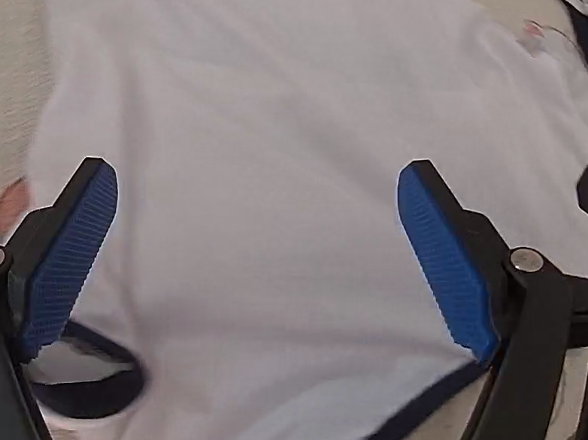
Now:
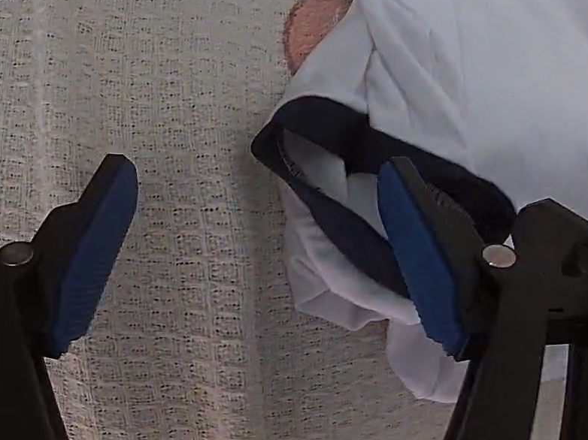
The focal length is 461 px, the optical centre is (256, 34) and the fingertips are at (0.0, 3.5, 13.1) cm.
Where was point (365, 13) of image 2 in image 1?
[33, 204]
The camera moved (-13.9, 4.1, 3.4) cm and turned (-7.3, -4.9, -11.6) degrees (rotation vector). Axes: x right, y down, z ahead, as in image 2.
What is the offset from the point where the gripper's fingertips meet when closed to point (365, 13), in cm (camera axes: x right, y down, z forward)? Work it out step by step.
Match in image 1: (33, 204)
Lens distortion: too large to triangulate
Estimated depth ≈ 17.2 cm
Right of the camera = (x − centre x) × depth / focal length = (365 − 256) × 17.2 / 461 = 4.1 cm
Down from the camera = (y − centre y) × depth / focal length = (13 − 34) × 17.2 / 461 = -0.8 cm
From the fingertips = (right, down, depth) − fingertips = (4.1, -0.8, 17.2) − (0.0, 3.5, 13.1) = (4.1, -4.3, 4.1) cm
Between the fingers? no
